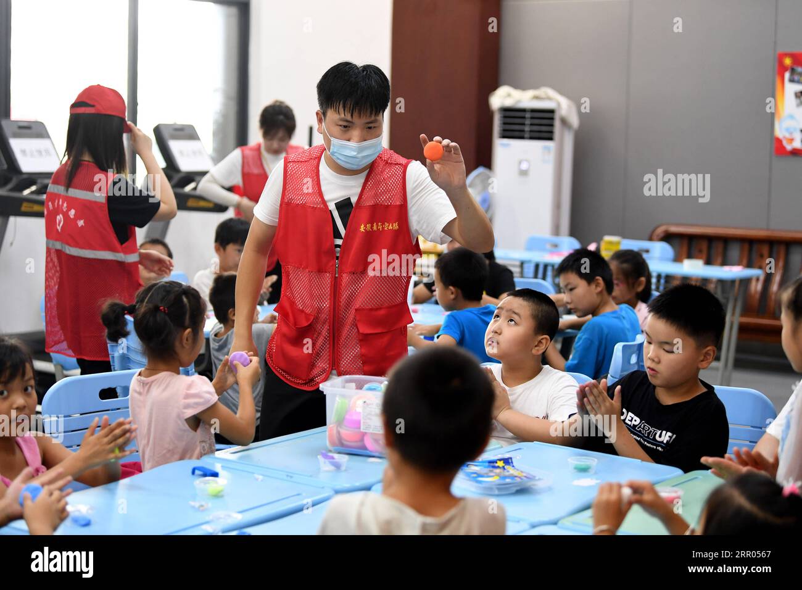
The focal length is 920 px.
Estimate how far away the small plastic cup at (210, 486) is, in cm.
183.4
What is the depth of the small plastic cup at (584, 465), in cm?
210.5
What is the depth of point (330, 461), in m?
2.062
